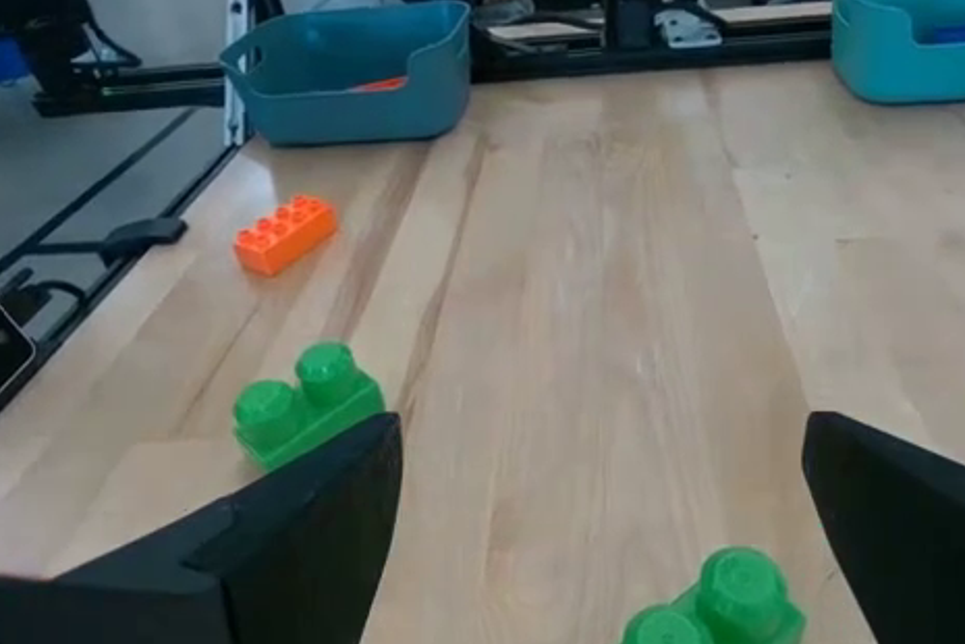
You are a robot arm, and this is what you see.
If the camera wanted to lean toward the small green block located at column 289, row 416, which way would it lean, right or left?
Left
Suppose the image is cut down the middle and the two halves trade places. Would the small green block located at column 289, row 416 then sit in the left-hand half?
No
